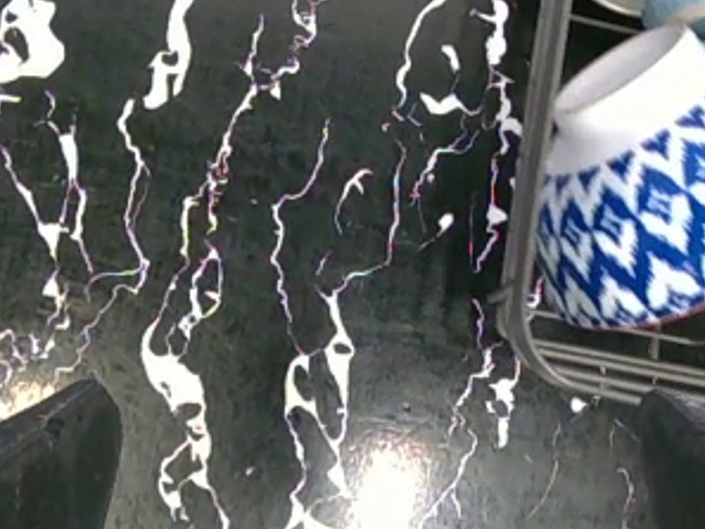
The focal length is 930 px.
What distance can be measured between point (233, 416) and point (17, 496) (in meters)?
0.24

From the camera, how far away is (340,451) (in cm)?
35.0

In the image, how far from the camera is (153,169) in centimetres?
35.6

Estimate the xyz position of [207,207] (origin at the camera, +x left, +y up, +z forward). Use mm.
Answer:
(55, 21, 356)

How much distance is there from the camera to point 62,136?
0.35 metres

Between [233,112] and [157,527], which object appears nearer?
[157,527]

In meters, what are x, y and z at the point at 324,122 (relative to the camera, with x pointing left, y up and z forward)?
(0.011, 0.056, 0.368)

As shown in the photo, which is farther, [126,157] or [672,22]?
[126,157]

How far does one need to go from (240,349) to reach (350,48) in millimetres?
128

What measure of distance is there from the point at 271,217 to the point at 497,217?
9.0cm

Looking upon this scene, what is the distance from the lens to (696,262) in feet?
0.86

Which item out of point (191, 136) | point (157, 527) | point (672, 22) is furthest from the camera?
point (191, 136)

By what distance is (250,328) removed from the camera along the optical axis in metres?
0.35

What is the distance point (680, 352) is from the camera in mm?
375

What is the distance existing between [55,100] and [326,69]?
0.340ft

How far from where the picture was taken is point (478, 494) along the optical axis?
355 mm

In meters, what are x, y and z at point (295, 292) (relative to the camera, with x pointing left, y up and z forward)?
(0.022, -0.011, 0.356)

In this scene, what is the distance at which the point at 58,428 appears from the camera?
122 mm

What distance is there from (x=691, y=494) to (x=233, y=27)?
0.954 feet

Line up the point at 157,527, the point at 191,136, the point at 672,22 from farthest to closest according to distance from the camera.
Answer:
the point at 191,136
the point at 157,527
the point at 672,22

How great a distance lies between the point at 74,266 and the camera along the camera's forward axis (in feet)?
1.14

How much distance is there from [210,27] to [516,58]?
0.12 m
